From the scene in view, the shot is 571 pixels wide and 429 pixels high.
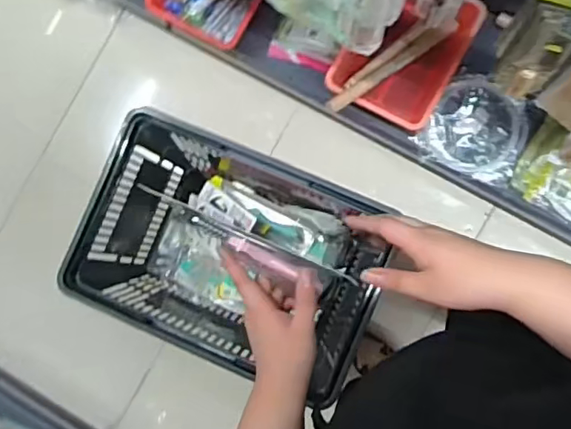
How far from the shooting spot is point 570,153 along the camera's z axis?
1079 mm

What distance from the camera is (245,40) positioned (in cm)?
148.8

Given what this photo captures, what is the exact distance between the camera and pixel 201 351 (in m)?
0.87

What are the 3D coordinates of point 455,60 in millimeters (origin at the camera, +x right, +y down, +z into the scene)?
(417, -379, 1393)

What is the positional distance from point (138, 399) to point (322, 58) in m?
1.09

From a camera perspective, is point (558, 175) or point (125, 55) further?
point (125, 55)

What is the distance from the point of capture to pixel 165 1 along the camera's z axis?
149.0cm

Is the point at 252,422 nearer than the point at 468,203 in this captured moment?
Yes

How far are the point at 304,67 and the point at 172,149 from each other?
608 mm

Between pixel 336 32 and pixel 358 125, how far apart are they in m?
0.41

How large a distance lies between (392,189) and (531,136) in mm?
675

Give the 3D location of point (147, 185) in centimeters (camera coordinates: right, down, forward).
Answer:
(-25.1, -5.3, 102.9)

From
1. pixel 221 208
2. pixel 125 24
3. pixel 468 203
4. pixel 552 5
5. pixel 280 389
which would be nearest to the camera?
pixel 280 389

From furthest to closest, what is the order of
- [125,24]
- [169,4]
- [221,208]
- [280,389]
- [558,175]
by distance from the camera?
[125,24] > [169,4] > [558,175] > [221,208] > [280,389]

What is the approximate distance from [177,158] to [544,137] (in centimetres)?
90.4

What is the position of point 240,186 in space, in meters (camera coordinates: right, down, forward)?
(-0.088, -0.054, 1.093)

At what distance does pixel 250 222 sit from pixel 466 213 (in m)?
1.24

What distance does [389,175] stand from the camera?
201.7 cm

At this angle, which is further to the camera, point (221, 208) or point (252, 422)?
point (221, 208)

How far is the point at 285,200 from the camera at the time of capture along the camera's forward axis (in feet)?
3.57

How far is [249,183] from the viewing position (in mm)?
1094

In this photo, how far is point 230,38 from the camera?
151.8cm

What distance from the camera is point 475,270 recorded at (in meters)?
0.48
